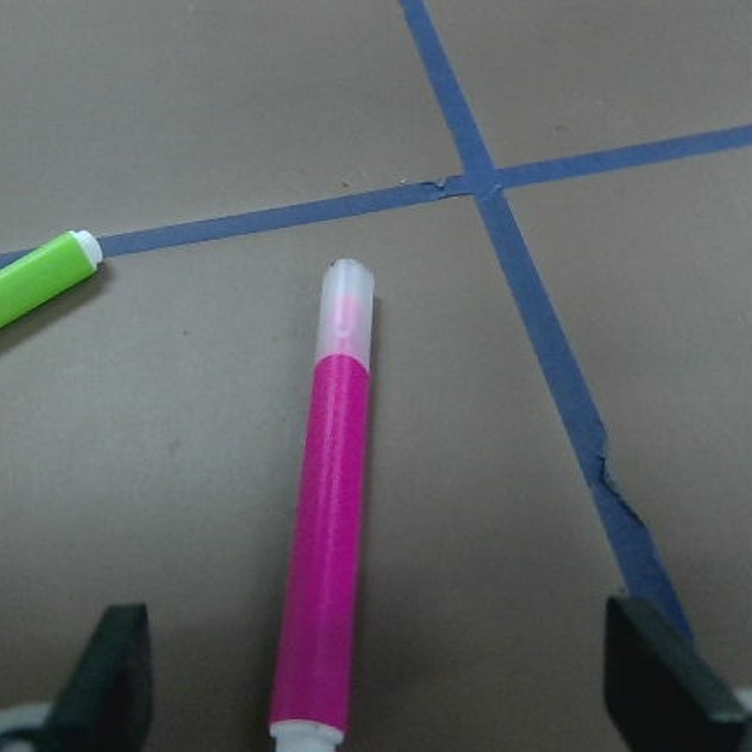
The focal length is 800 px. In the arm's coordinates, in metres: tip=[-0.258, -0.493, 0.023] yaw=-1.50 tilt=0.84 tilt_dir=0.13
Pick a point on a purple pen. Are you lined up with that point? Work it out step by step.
Purple pen: at (307, 721)
Spot straight below the gripper: (376, 670)
Gap right in the picture: about -0.015 m
Gap up in the picture: about -0.013 m
Picture right, in the arm's axes = (cos(yaw), sin(yaw)) = (cos(-1.50), sin(-1.50)) = (0.071, -0.997)
Picture up, in the arm's axes = (-sin(yaw), cos(yaw)) = (0.997, 0.071)
Move = gap right * picture right + gap up * picture up = -0.015 * (0.071, -0.997) + (-0.013) * (0.997, 0.071) = (-0.014, 0.014) m
Target = tip + move = (-0.258, -0.493) + (-0.014, 0.014) = (-0.272, -0.479) m
Distance to move = sqrt((-0.014)^2 + 0.014^2) = 0.01980 m
Lined up (within 0.02 m)? 0.01980 < 0.02, so yes
